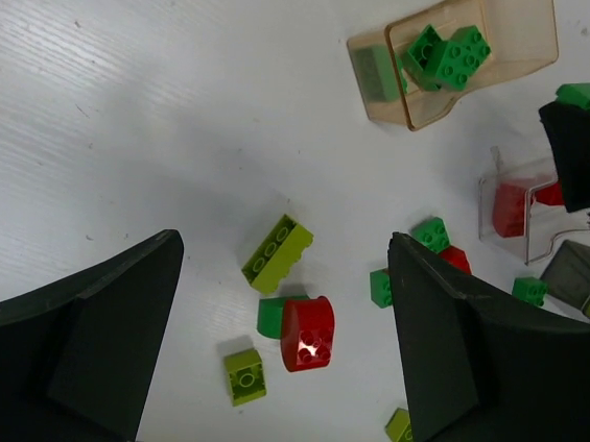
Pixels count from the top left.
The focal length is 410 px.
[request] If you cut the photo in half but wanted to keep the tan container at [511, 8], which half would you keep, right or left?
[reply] right
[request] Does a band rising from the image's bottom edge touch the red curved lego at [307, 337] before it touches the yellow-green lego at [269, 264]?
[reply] yes
